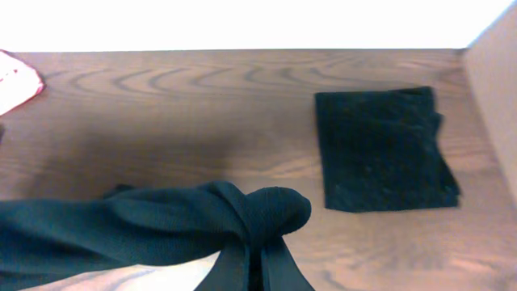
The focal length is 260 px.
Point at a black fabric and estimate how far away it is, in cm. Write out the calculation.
Position in the image: (386, 172)
Opposite edges: (383, 91), (392, 210)
Size in pixels = sqrt((392 - 383)^2 + (210 - 91)^2) = 119 px
True size: about 24.8 cm
Distance = focal length * true size / size in pixels = 260 * 24.8 / 119 = 54.2 cm
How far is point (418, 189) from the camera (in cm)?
49.1
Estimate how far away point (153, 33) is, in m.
0.65
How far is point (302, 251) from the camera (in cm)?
50.4
